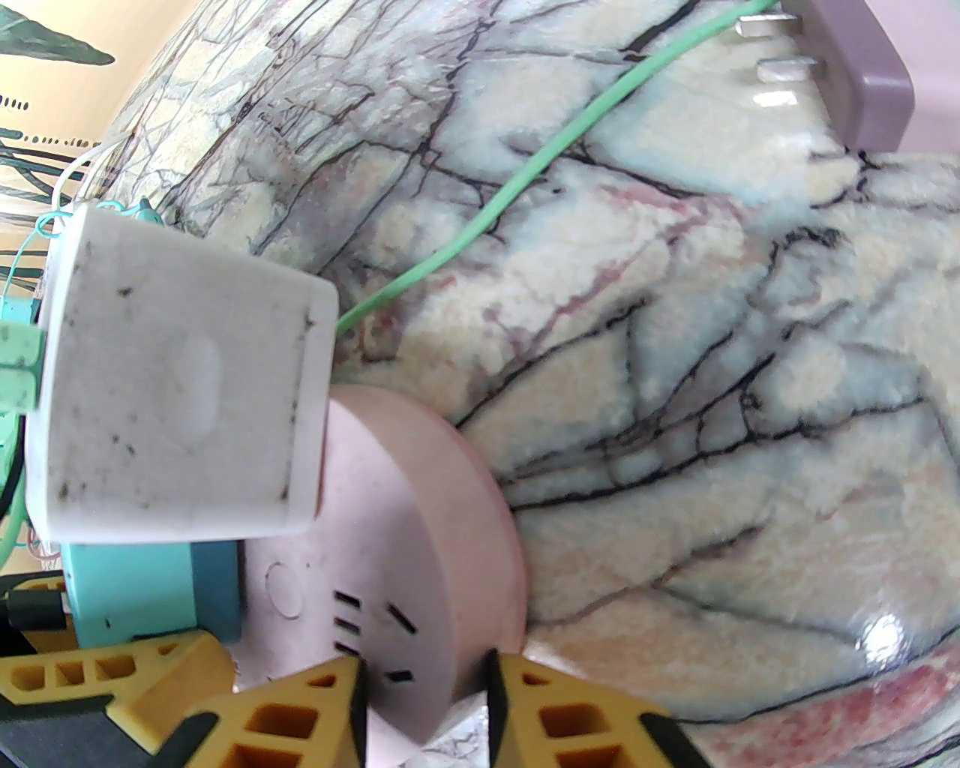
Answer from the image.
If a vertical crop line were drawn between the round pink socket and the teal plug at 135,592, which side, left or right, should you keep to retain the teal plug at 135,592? Left
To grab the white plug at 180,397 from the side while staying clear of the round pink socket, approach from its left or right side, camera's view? Left
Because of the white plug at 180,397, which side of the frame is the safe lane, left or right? Right
